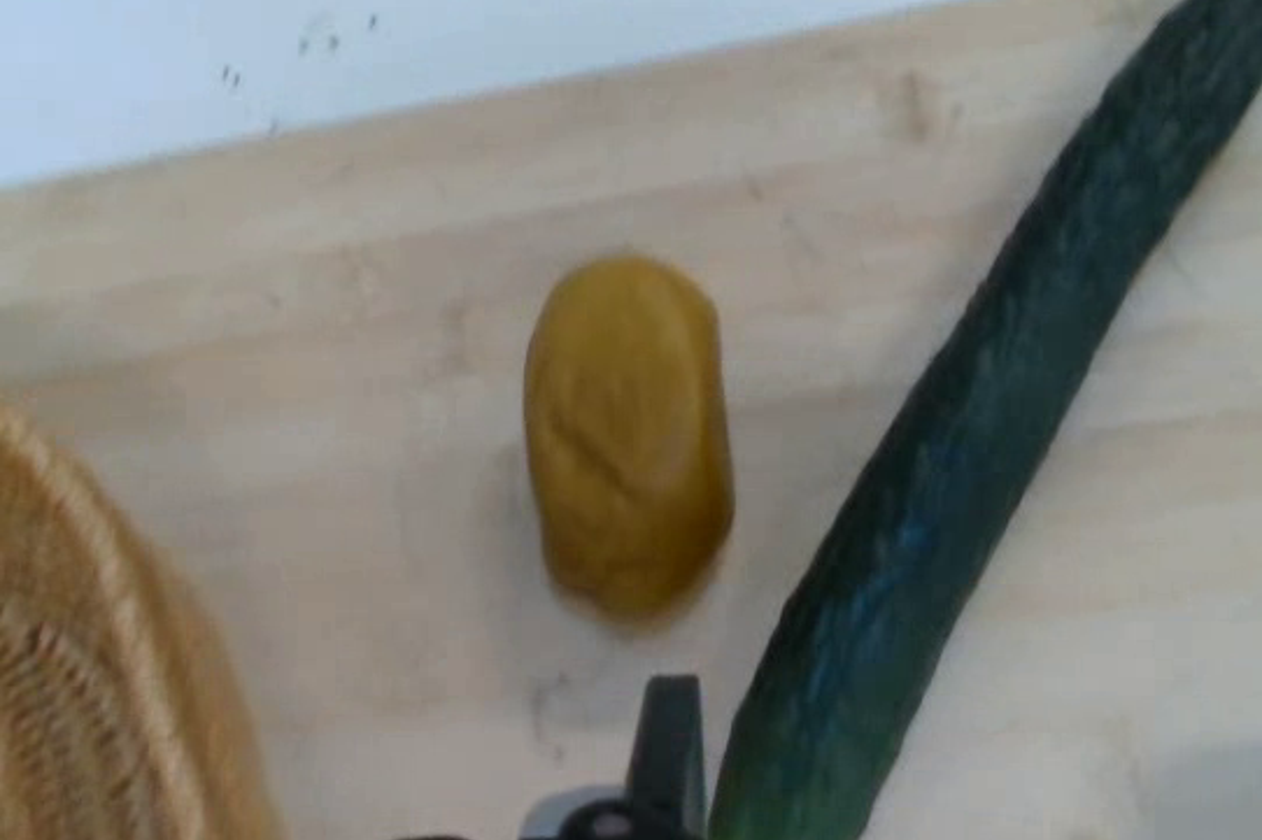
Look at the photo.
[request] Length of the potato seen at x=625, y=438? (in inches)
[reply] Roughly 3.6 inches.
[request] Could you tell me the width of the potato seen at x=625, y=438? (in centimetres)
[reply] Roughly 4.9 centimetres.
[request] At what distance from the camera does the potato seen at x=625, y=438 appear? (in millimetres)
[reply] Roughly 336 millimetres.
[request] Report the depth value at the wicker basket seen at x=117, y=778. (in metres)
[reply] Roughly 0.382 metres.
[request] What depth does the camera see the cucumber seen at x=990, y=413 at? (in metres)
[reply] Roughly 0.339 metres.
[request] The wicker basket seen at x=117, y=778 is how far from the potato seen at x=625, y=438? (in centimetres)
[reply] Roughly 17.3 centimetres.
